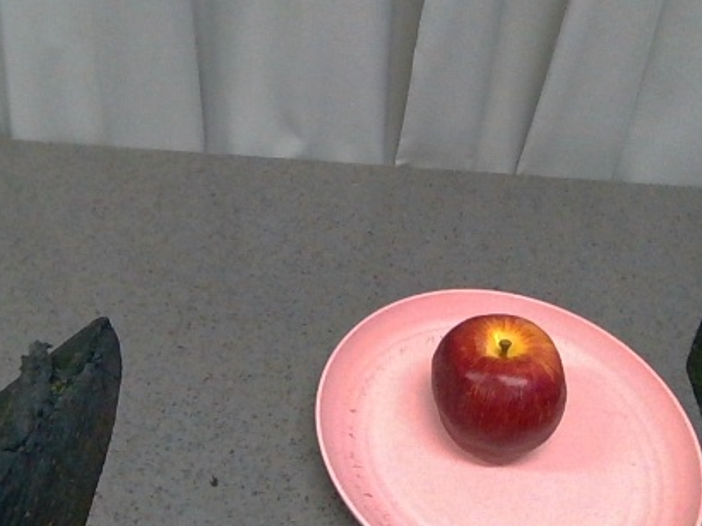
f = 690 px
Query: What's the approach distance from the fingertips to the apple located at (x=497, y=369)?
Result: 8.1 in
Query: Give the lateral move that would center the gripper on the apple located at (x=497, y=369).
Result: right 3.2 in
